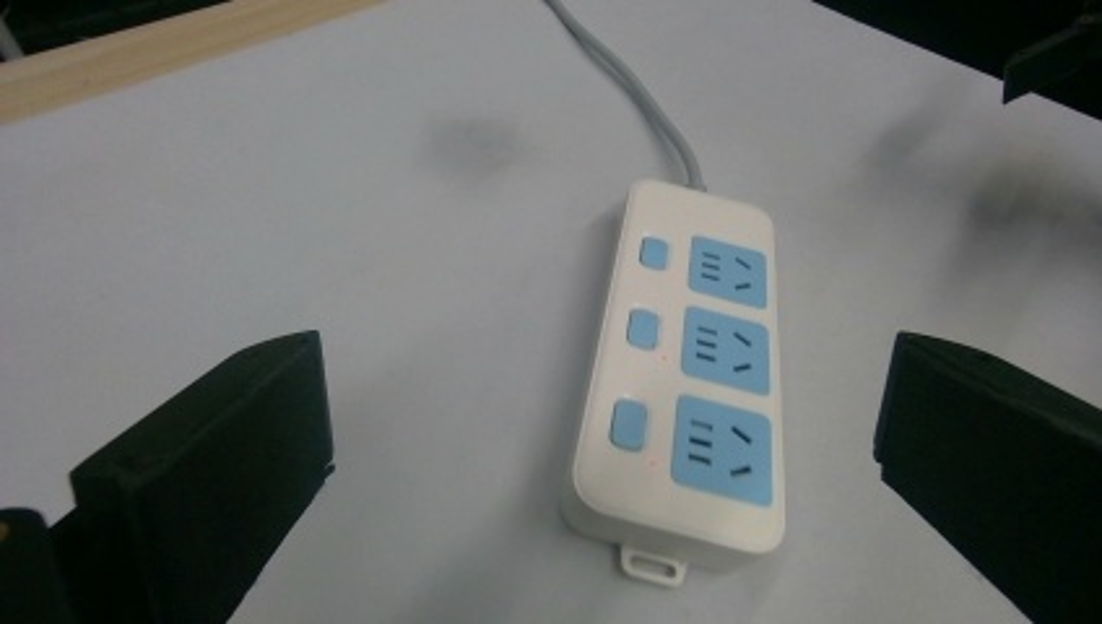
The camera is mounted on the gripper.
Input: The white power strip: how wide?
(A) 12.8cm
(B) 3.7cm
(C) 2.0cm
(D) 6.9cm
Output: (D) 6.9cm
